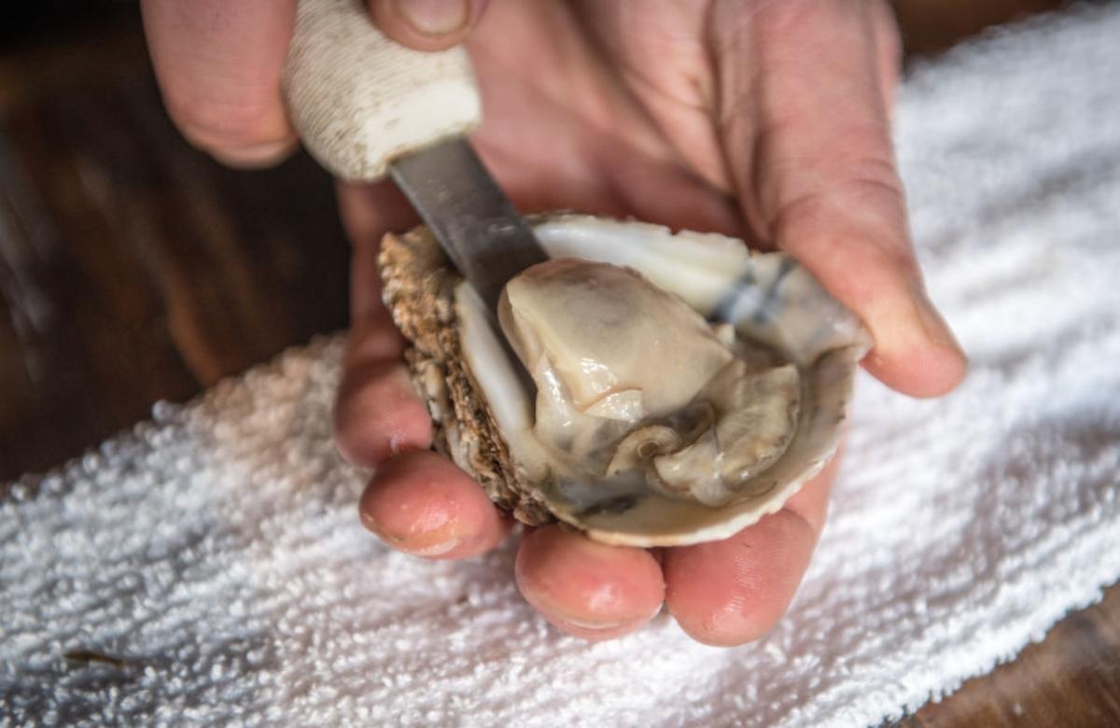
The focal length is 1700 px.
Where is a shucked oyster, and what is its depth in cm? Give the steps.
Position in the image: (628, 376)
Edge pixels: (410, 346), (844, 407)
Size in the image = √((844 − 410)² + (407 − 346)²) = 438 px
Real size ≈ 6.4 cm
Distance from the camera = focal length × real size ÷ size in the image = 1700 × 6.4 ÷ 438 = 24.8 cm
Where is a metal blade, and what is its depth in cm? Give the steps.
Position in the image: (469, 215)
Edge pixels: (421, 150), (513, 275)
Size in the image = √((513 − 421)² + (275 − 150)²) = 155 px
Real size ≈ 2.4 cm
Distance from the camera = focal length × real size ÷ size in the image = 1700 × 2.4 ÷ 155 = 26.3 cm
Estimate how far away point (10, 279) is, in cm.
32.0
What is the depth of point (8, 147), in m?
0.345
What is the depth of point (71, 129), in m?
0.351
